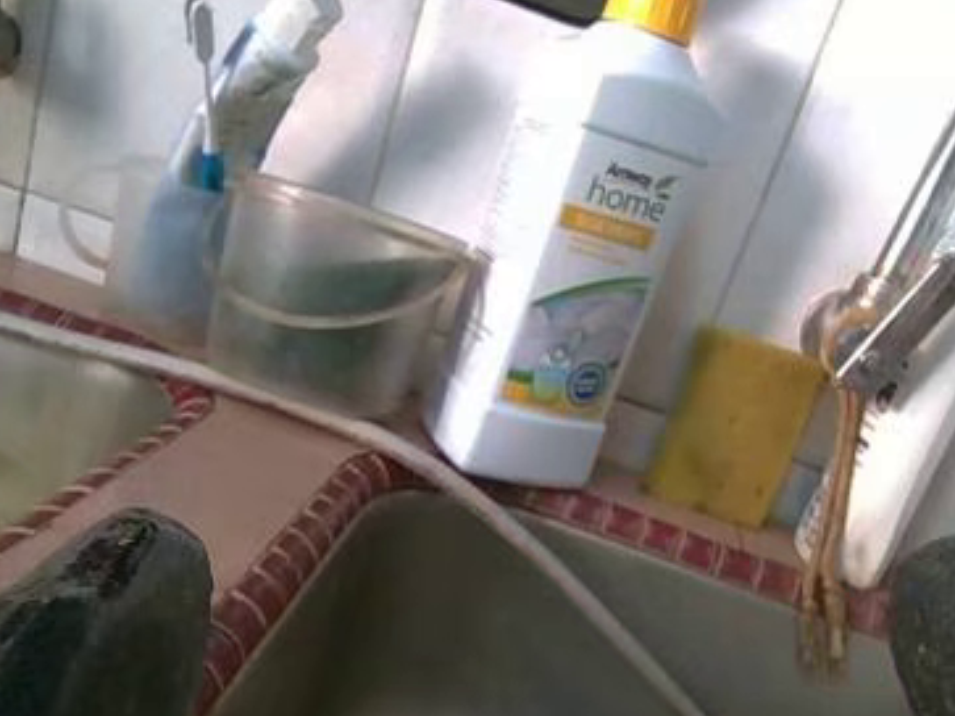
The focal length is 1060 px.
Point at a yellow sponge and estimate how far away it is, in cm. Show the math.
Pixel: (751, 393)
Edge pixels: (705, 511), (766, 343)
Apparent size = √((766 - 705)² + (511 - 343)²) = 179 px
Physical size ≈ 9.0 cm
Distance = focal length × physical size / apparent size = 1060 × 9.0 / 179 = 53.3 cm
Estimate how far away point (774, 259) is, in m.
0.535
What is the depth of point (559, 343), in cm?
47.1
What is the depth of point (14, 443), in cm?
53.7
